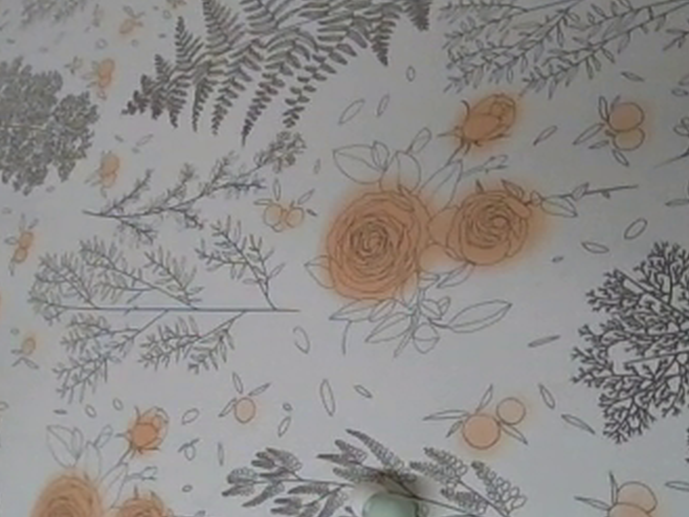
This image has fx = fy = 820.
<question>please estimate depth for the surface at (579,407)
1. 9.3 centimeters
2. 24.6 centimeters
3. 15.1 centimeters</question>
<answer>2.</answer>
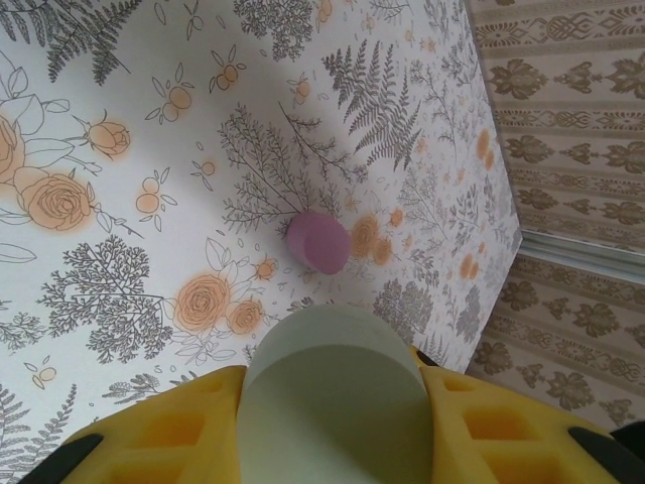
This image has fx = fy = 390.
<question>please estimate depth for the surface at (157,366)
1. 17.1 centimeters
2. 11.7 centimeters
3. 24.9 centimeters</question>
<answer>3.</answer>
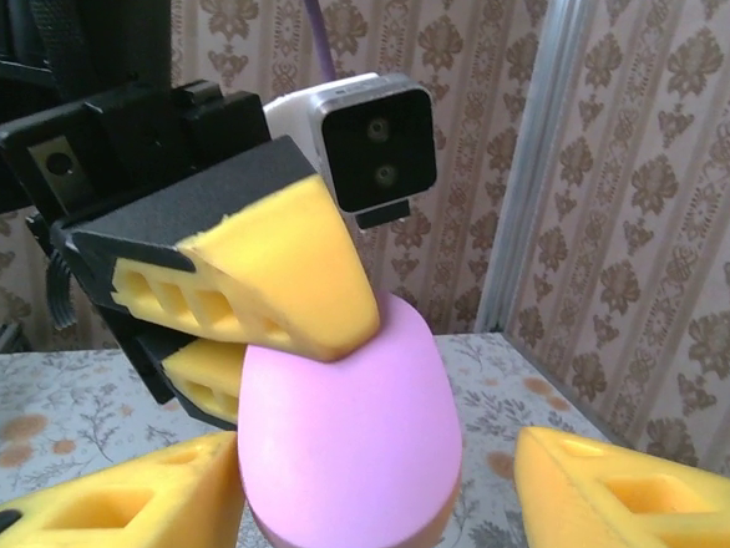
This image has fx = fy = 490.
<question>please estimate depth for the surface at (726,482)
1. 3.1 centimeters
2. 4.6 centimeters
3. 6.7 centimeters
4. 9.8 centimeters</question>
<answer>3.</answer>
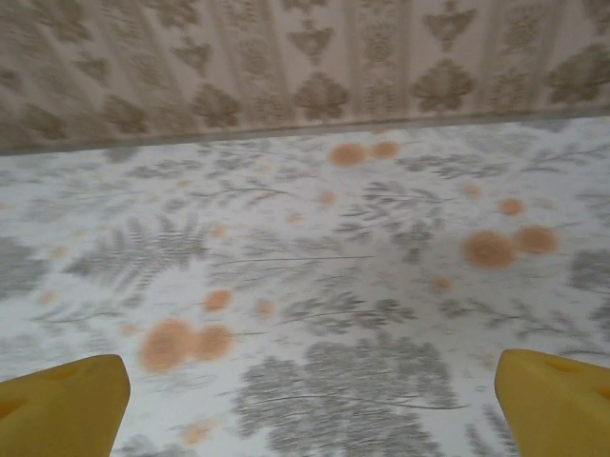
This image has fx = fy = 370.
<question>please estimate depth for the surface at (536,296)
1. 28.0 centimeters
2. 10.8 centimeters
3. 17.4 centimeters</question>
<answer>1.</answer>
